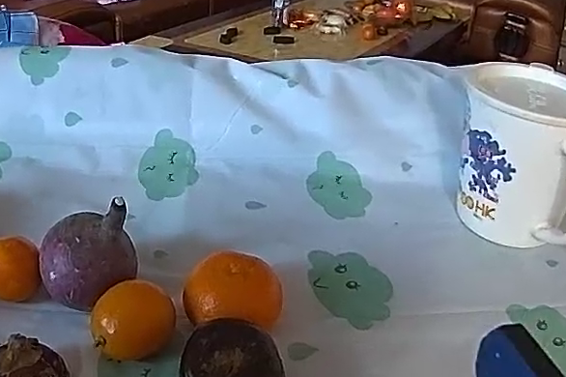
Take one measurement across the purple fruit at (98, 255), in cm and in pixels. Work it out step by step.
Physical size ≈ 4.8 cm
Edge pixels: (41, 276), (131, 243)
Size in the image = √((131 - 41)² + (276 - 243)²) = 96 px
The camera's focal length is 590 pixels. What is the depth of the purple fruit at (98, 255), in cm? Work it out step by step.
Depth = focal length × physical size / size in the image = 590 × 4.8 / 96 = 29.5 cm
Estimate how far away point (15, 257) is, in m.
0.284
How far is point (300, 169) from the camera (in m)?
0.428
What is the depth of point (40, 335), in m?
0.274
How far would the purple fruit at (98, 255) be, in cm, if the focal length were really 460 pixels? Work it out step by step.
Depth = focal length × physical size / size in the image = 460 × 4.8 / 96 = 23.0 cm
